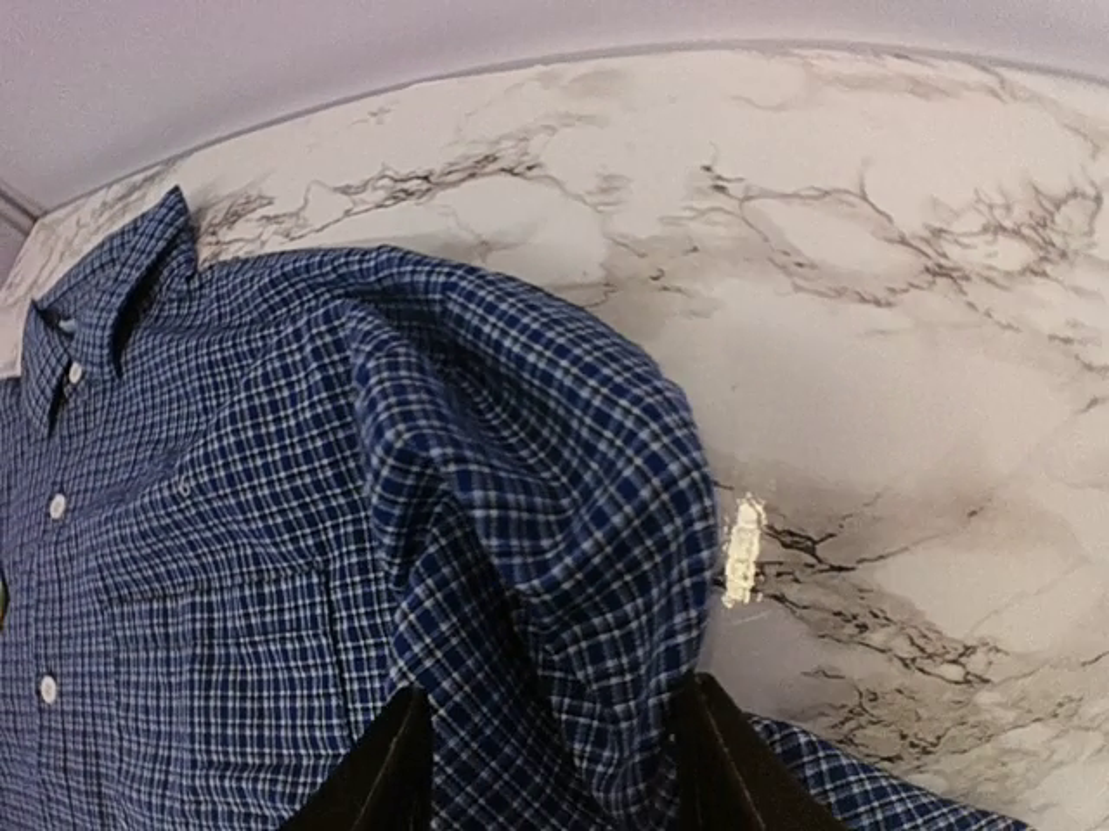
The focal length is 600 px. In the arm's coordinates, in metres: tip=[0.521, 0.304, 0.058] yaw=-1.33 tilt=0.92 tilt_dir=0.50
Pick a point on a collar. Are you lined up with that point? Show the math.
Collar: at (148, 255)
Spot straight below the gripper: (580, 704)
Error right in the picture ≈ -0.222 m
Error up in the picture ≈ 0.190 m
Picture right, in the arm's axes = (cos(yaw), sin(yaw)) = (cos(-1.33), sin(-1.33)) = (0.238, -0.971)
Picture up, in the arm's axes = (-sin(yaw), cos(yaw)) = (0.971, 0.238)
Move = error right · picture right + error up · picture up = -0.222 · (0.238, -0.971) + 0.190 · (0.971, 0.238) = (0.132, 0.261) m
Target = tip + move = (0.521, 0.304) + (0.132, 0.261) = (0.653, 0.565) m
Length of the move = √(0.132² + 0.261²) = 0.292 m
Lined up (within 0.02 m)? 0.292 ≥ 0.02, so no
